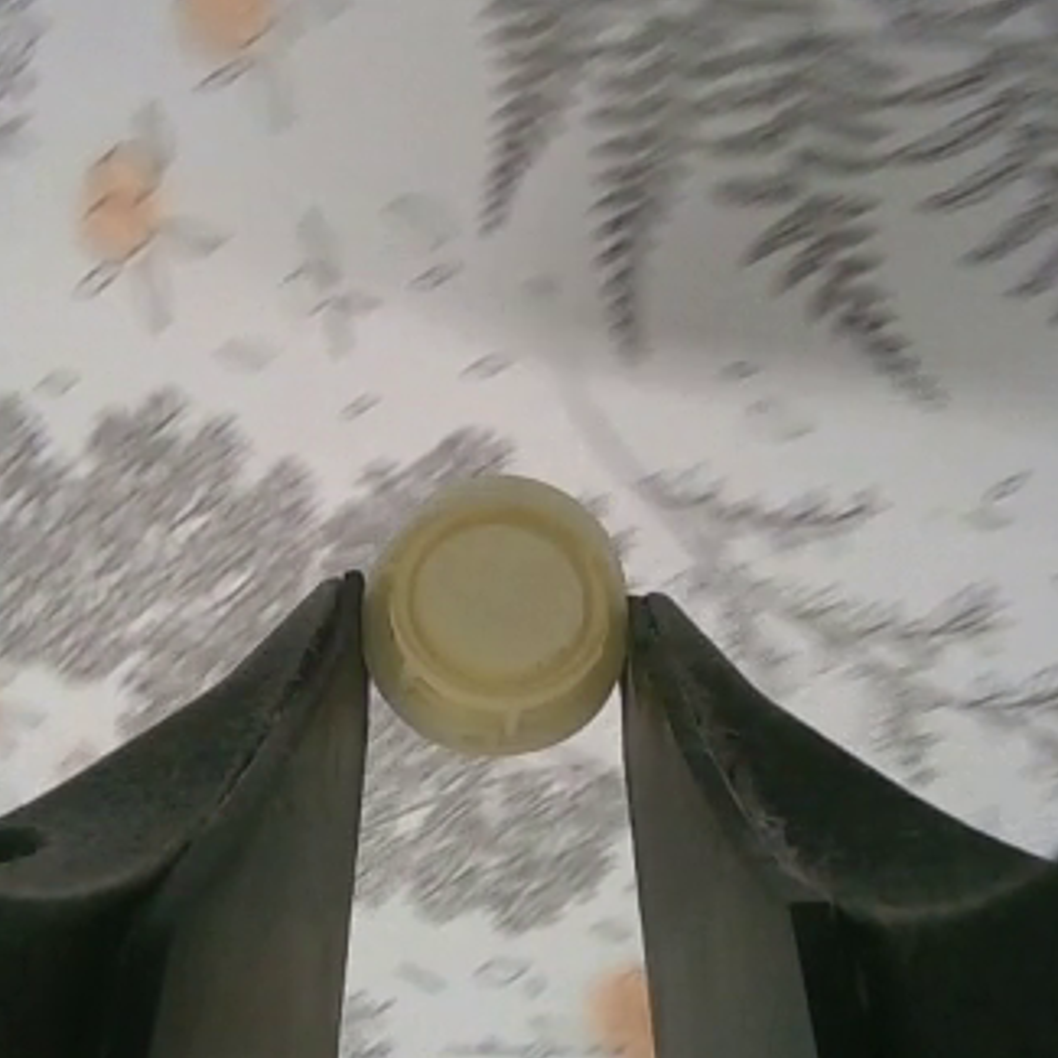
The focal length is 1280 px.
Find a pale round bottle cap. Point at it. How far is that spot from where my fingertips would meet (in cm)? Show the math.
Where the fingertips would meet: pixel (495, 612), depth: about 14.9 cm
Pale round bottle cap: pixel (493, 616), depth: about 14.0 cm
Ahead = object depth - fingertip depth = 14.0 - 14.9 = -0.9 cm
Right of the fingertips: about 0.0 cm
Down from the fingertips: about -0.1 cm
Total distance = sqrt(ahead^2 + right^2 + down^2) = sqrt((-0.9)^2 + 0.0^2 + (-0.1)^2) = 0.9 cm
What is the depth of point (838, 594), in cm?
19.5
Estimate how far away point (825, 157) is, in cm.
17.6
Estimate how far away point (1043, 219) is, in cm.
17.4
